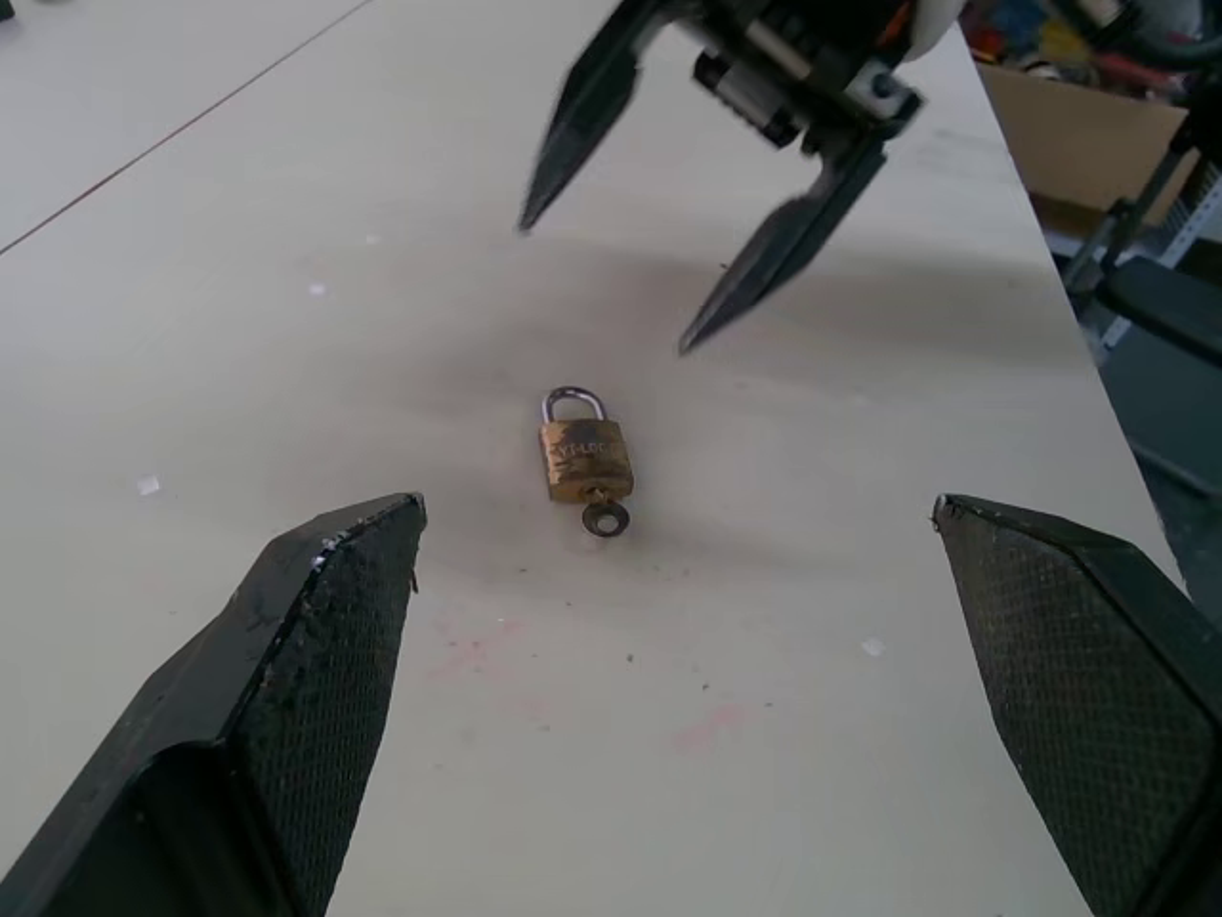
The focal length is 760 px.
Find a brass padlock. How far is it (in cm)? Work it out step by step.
Location: (583, 449)
Edge pixels: (547, 468), (626, 455)
Span in pixels = √((626 - 547)² + (468 - 455)²) = 80 px
Real span ≈ 2.1 cm
Depth = focal length × real span / span in pixels = 760 × 2.1 / 80 = 19.9 cm
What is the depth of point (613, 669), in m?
0.162
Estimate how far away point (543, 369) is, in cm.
22.7
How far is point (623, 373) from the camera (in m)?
0.227
